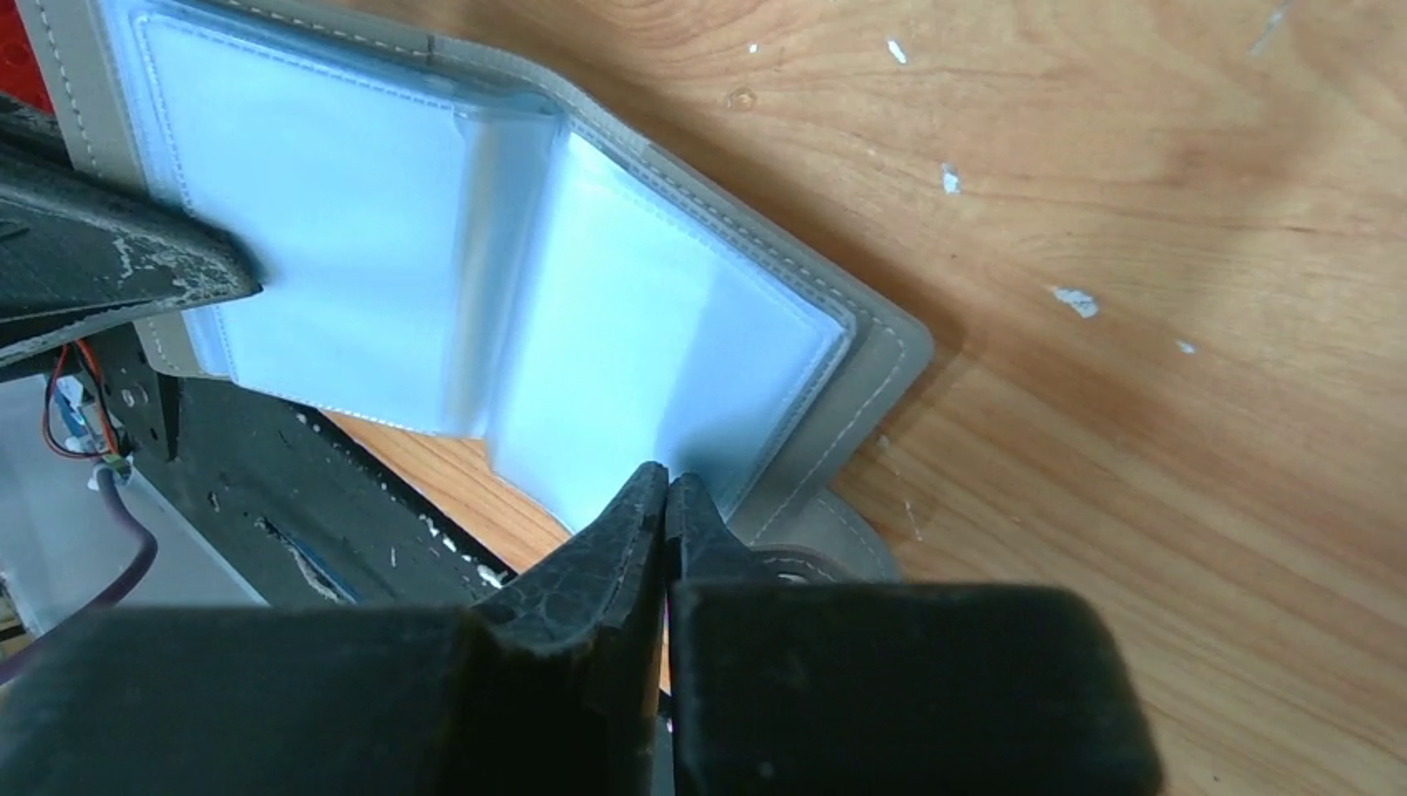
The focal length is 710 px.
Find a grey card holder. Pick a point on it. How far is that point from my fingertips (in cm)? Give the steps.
Where the fingertips would meet: at (667, 480), depth ≈ 14.9 cm
Grey card holder: at (535, 297), depth ≈ 14.7 cm
Ahead = object depth − fingertip depth = 14.7 − 14.9 = -0.2 cm
Right of the fingertips ≈ -2.7 cm
Down from the fingertips ≈ -3.8 cm
Total distance = √(ahead² + right² + down²) = √((-0.2)² + (-2.7)² + (-3.8)²) = 4.7 cm
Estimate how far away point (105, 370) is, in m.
0.322
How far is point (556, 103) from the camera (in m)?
0.124
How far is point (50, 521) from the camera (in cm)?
51.1
